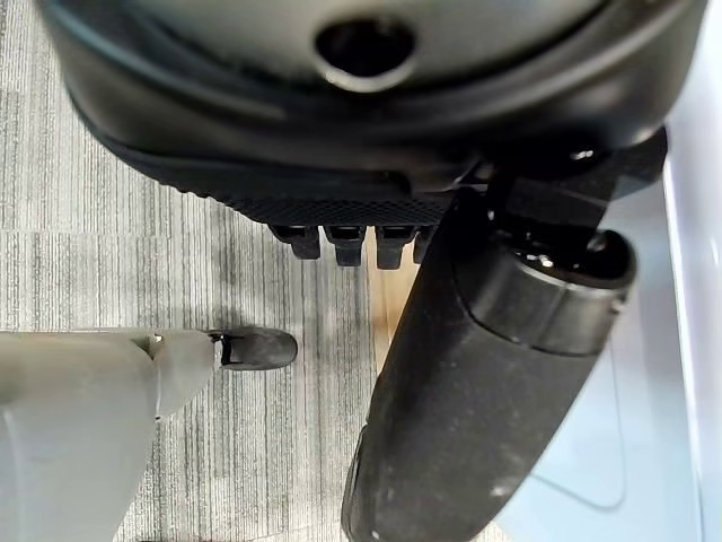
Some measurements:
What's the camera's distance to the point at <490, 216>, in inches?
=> It's roughly 2.7 inches from the lens.
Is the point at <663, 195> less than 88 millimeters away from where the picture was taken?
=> No.
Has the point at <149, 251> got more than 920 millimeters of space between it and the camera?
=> No.
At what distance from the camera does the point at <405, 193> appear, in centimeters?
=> The camera is 7.0 centimeters from the point at <405, 193>.
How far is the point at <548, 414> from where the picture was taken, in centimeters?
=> 7.4 centimeters from the camera.
